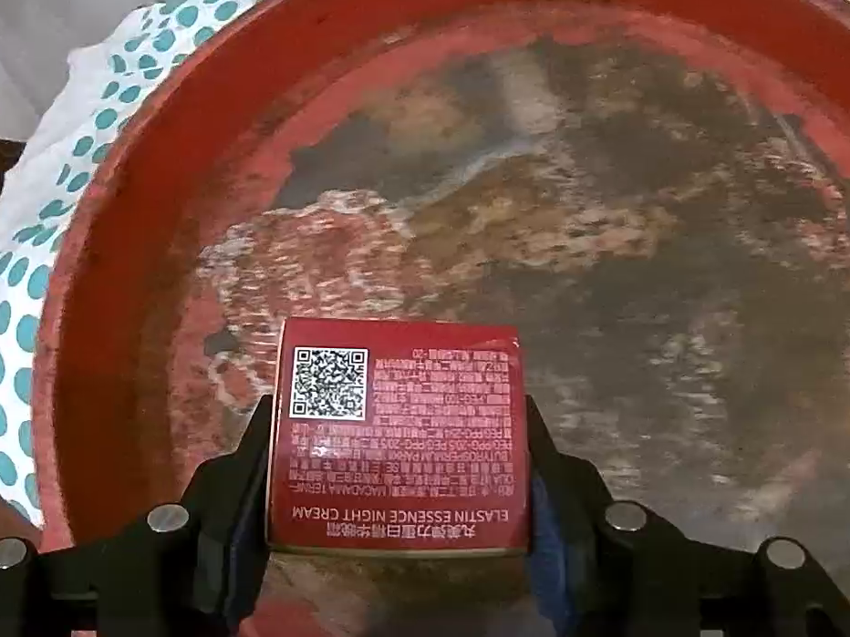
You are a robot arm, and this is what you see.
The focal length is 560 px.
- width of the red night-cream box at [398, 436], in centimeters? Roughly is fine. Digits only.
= 4
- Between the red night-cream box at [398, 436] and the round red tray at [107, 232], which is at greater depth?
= round red tray
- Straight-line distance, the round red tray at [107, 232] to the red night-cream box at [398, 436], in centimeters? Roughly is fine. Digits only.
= 12
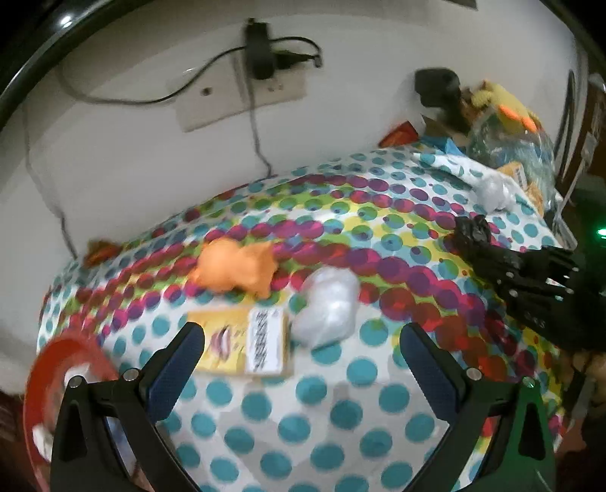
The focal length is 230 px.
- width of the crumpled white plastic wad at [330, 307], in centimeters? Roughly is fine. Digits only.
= 4
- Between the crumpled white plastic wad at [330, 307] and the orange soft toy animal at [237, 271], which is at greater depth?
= orange soft toy animal
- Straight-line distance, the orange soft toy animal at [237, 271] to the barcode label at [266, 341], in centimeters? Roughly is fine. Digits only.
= 7
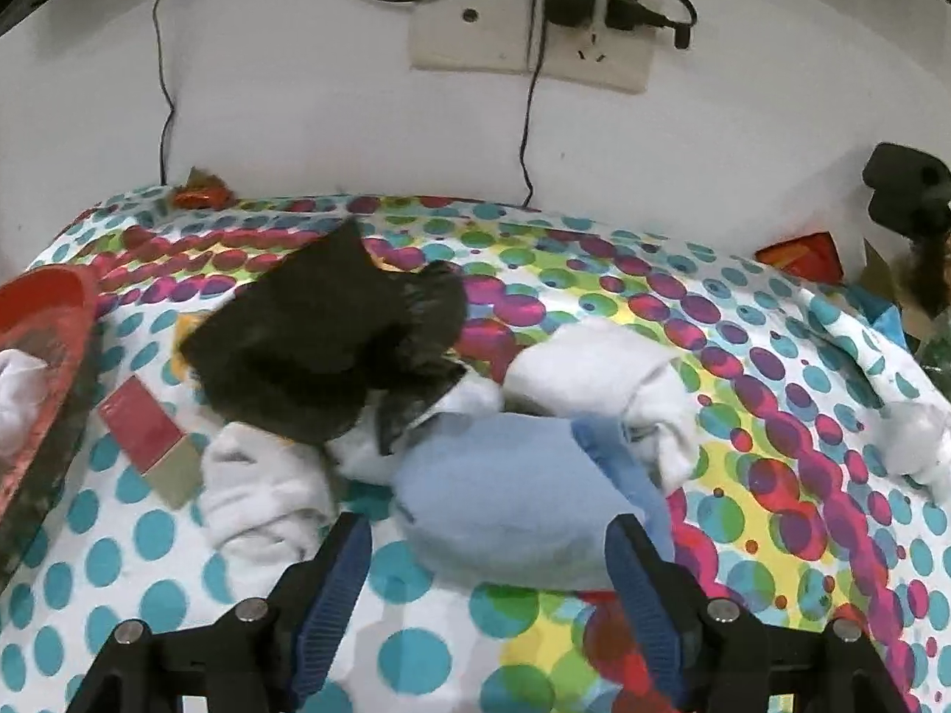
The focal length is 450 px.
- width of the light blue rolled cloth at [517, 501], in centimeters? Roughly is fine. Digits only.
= 6
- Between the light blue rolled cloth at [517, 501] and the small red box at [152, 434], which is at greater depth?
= small red box
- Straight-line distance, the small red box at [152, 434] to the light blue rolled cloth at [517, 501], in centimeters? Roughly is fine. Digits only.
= 15
